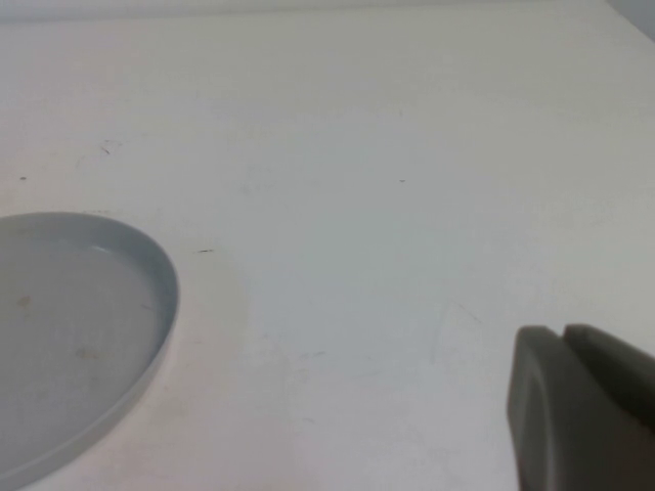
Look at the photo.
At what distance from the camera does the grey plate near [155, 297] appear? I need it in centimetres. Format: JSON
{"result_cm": 33.6}
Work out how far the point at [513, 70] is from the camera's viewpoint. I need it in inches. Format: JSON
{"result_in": 22.5}
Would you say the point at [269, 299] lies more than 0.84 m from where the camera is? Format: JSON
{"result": false}
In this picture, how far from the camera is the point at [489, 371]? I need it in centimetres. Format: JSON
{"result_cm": 30.3}
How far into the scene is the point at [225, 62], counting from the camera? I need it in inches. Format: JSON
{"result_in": 23.3}
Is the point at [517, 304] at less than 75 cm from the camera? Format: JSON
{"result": true}
